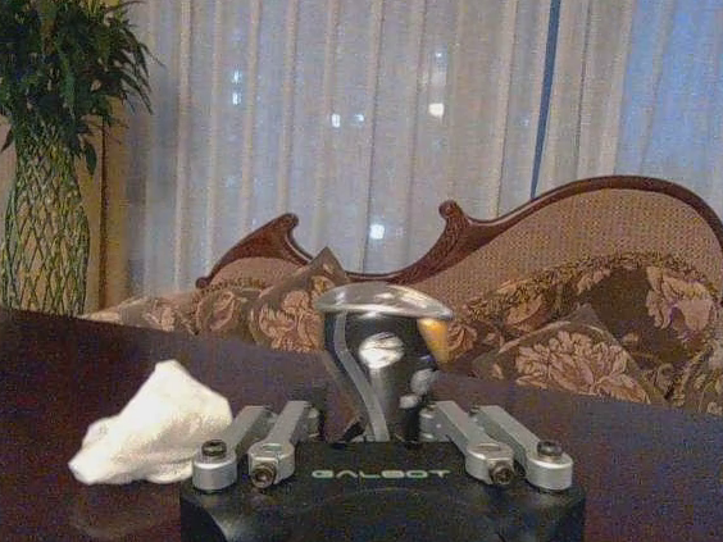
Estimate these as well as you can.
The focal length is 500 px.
**Is it pixel [163, 188] or the white paper wad seen at [150, 424] that's closer to the camera?**
It's the white paper wad seen at [150, 424].

**From the camera, how far is pixel [467, 32] (meters)?**
It's roughly 2.15 metres from the lens.

**Is it the case that pixel [117, 315] is closer to the camera than pixel [148, 218]? (Y/N)**
Y

**Find the distance between pixel [249, 260] and the camera. In meters, please.**
Pixel [249, 260] sits about 1.80 metres away.

